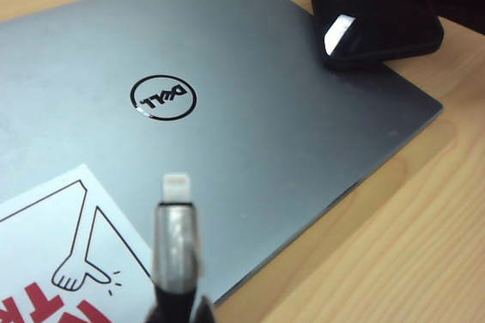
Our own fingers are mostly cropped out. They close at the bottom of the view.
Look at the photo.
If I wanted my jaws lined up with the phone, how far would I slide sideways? Should be 11.7 cm right.
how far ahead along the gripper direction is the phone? 23.7 cm.
